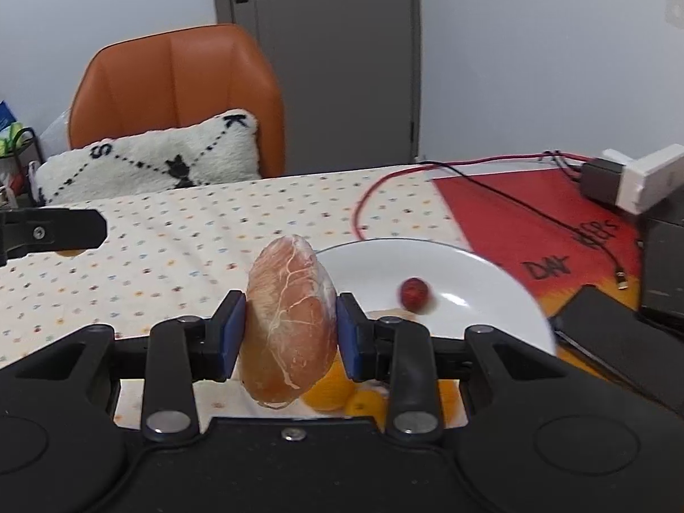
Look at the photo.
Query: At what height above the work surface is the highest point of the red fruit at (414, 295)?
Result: It reaches 0.028 m.
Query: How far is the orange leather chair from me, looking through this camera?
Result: Depth: 0.900 m.
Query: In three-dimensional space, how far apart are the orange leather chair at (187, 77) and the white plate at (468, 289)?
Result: About 0.788 m, straight-line.
